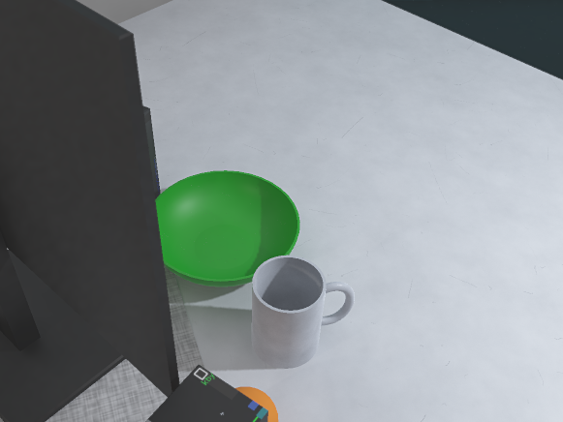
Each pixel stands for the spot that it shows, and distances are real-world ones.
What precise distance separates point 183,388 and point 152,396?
8.87 inches

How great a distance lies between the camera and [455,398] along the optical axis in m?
0.70

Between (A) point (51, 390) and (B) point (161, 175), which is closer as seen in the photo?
(A) point (51, 390)

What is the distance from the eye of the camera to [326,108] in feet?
3.45

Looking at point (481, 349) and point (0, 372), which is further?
point (481, 349)

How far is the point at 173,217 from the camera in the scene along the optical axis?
2.764 ft

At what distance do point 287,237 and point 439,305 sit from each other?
198mm

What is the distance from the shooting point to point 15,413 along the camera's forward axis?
0.66 meters

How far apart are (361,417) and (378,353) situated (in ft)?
0.27

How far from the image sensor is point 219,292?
2.575ft

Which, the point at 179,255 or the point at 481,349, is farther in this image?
the point at 179,255

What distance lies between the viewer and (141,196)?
36.2cm

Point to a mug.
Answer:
(292, 291)

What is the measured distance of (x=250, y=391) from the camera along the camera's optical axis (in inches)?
24.87

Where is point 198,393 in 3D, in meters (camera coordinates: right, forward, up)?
(-0.060, 0.476, -0.131)

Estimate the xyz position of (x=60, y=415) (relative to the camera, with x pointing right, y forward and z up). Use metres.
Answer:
(-0.221, 0.666, -0.205)

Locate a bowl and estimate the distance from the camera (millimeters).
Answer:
[224,226], 855 millimeters

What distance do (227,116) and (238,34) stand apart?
0.24 metres

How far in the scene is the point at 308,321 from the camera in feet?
2.18
